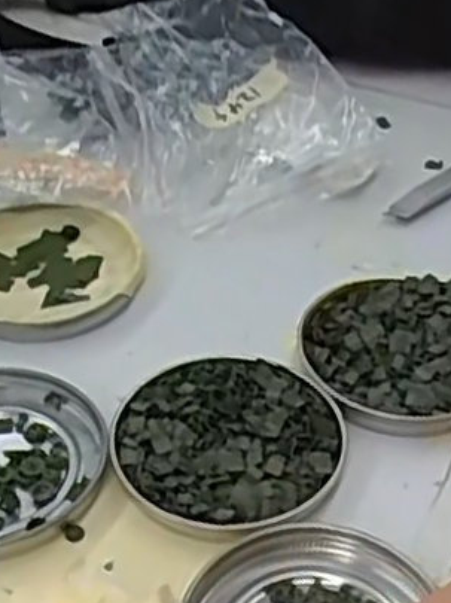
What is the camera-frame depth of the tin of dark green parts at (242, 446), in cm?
34.3
